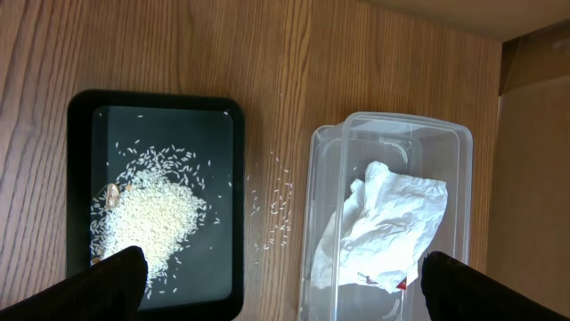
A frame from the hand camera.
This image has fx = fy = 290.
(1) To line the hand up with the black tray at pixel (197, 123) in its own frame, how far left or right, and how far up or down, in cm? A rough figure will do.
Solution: Left 12 centimeters, down 5 centimeters.
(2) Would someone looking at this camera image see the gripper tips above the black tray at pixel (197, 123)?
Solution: Nope.
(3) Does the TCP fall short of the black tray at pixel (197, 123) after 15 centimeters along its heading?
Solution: Yep.
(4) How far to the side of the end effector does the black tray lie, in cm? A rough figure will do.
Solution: Left 12 centimeters.
